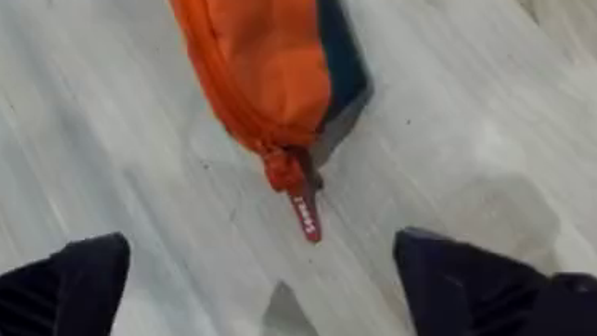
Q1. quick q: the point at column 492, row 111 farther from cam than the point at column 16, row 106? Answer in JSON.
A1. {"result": false}

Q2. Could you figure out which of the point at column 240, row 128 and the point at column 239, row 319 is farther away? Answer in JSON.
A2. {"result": "point at column 239, row 319"}

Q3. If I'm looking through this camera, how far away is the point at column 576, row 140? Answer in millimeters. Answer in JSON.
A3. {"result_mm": 281}

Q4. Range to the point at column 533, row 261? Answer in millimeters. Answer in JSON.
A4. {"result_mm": 277}

